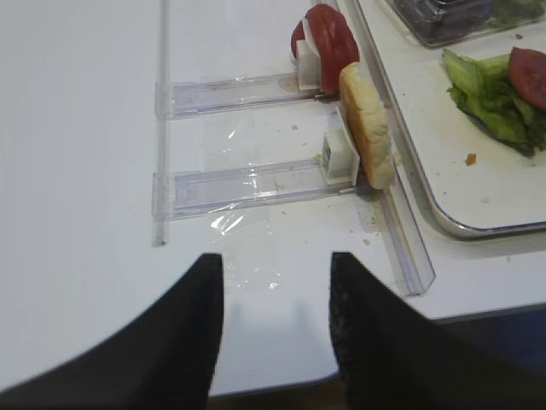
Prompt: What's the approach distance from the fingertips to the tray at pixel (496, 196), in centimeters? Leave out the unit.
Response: 19.8

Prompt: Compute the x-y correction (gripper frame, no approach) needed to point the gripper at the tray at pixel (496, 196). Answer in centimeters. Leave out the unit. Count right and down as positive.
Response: [17.4, 5.8]

